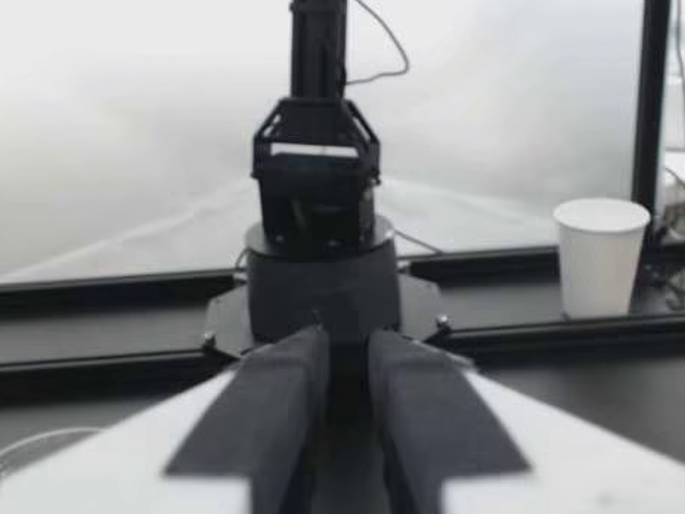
Edge to edge, the cup @ (598, 229) spans 62 mm.
